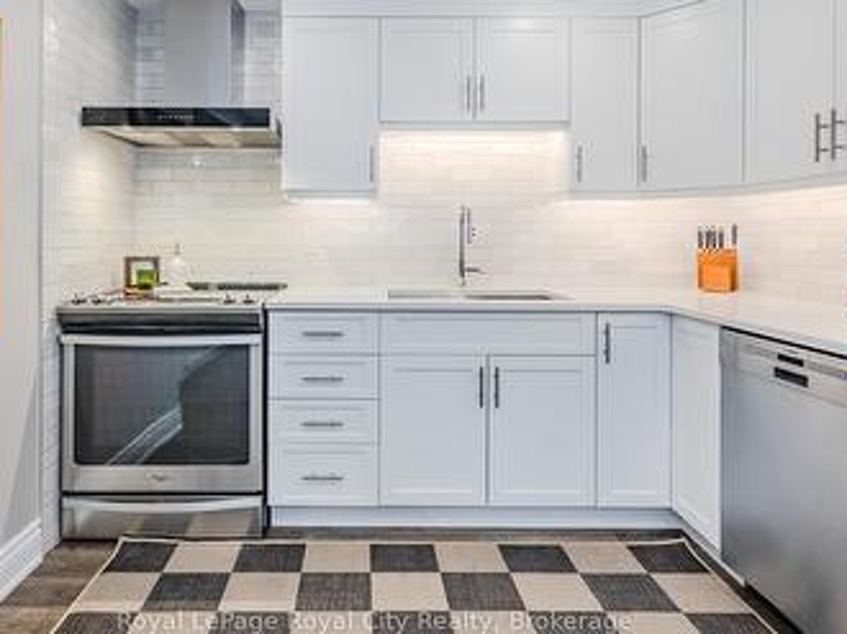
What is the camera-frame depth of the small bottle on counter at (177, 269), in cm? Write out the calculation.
Opposite edges: (176, 243), (176, 289)
Real size parallel to the image plane ≈ 23.5 cm
Size in the image = 289 − 243 = 46 px
Focal length ≈ 660 px
Depth = focal length × real size ÷ size in the image = 660 × 23.5 ÷ 46 = 337.2 cm
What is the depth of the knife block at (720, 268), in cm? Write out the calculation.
Opposite edges: (717, 249), (717, 292)
Real size parallel to the image plane ≈ 21.0 cm
Size in the image = 292 − 249 = 43 px
Depth = focal length × real size ÷ size in the image = 660 × 21.0 ÷ 43 = 322.3 cm
